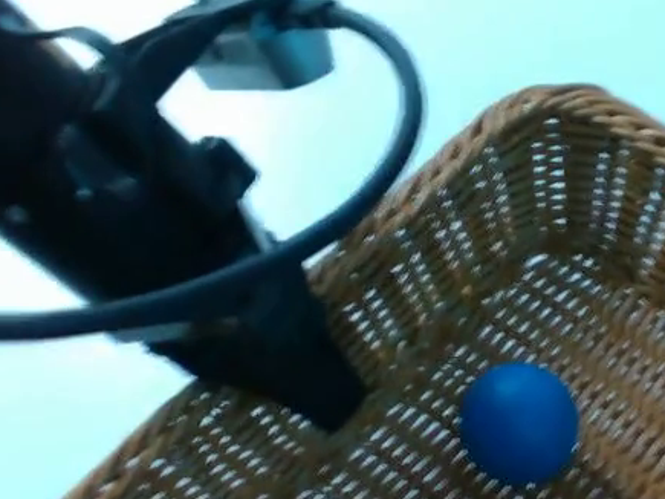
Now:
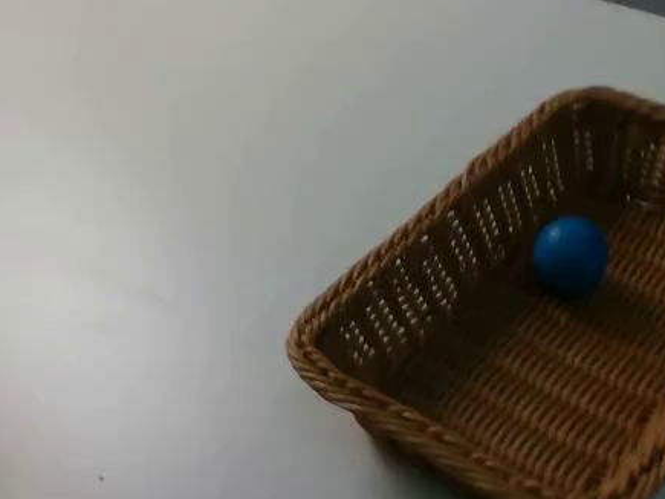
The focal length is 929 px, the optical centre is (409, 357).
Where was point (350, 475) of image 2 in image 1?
out of view
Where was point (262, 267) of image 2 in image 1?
hidden
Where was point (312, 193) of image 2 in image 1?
hidden
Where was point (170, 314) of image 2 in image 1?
hidden
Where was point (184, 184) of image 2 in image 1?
hidden
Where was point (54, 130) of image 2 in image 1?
hidden
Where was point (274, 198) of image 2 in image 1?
hidden
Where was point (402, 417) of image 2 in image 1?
out of view
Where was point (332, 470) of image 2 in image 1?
out of view
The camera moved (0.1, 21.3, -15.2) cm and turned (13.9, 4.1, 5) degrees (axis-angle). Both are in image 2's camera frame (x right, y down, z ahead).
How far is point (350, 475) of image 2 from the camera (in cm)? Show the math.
In image 1: out of view, so can't triangulate
Depth by eye ≈ 48.2 cm
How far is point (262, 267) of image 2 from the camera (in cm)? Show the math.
In image 1: hidden, so can't triangulate
Depth by eye ≈ 59.7 cm
